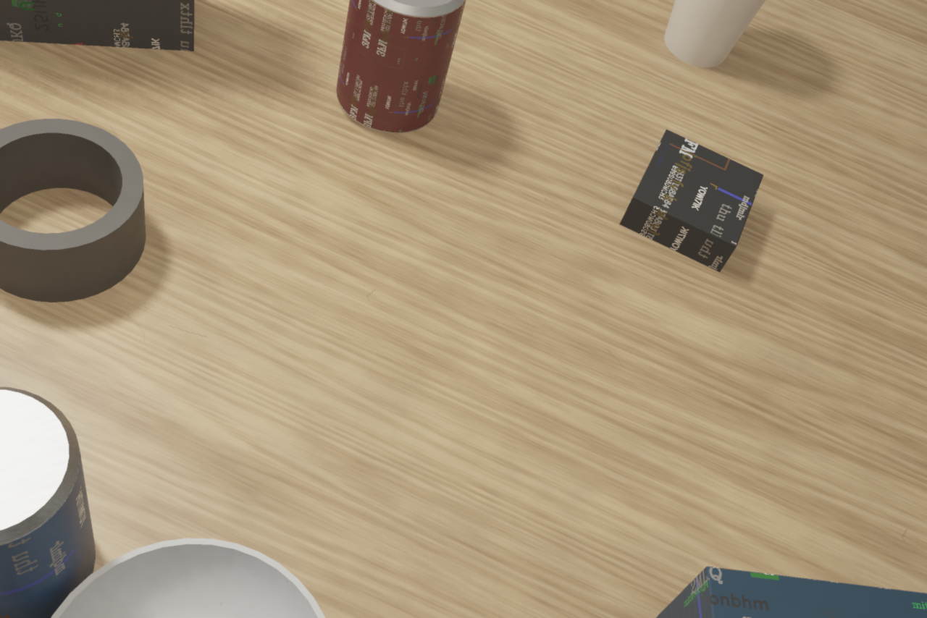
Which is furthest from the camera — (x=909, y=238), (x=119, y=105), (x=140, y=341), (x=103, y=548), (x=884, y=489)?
(x=909, y=238)

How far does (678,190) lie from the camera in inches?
28.65

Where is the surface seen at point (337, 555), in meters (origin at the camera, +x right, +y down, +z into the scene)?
(-0.066, 0.129, 0.554)

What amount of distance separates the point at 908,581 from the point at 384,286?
35.6 cm

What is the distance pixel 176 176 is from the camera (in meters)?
0.681

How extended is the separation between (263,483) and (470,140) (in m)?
0.306

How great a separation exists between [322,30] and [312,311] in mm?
259

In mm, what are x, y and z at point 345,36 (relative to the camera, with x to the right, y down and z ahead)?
(-79, -182, 710)

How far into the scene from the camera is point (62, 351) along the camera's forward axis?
590 millimetres

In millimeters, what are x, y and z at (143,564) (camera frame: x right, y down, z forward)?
(-151, 121, 501)

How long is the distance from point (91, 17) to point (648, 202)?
39.5cm

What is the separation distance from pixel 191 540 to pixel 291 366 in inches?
5.40

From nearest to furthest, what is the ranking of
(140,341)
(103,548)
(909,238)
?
(103,548) < (140,341) < (909,238)

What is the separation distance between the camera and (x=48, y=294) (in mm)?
601

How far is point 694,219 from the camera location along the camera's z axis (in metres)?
0.714

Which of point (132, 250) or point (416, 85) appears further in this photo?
point (416, 85)

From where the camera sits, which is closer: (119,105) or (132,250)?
(132,250)

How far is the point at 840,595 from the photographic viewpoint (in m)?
0.518

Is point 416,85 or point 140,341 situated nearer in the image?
point 140,341

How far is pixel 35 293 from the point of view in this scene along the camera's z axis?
1.968 ft

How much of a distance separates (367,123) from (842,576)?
419 mm

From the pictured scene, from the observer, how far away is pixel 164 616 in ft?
1.673

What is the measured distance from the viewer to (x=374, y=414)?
1.996 ft
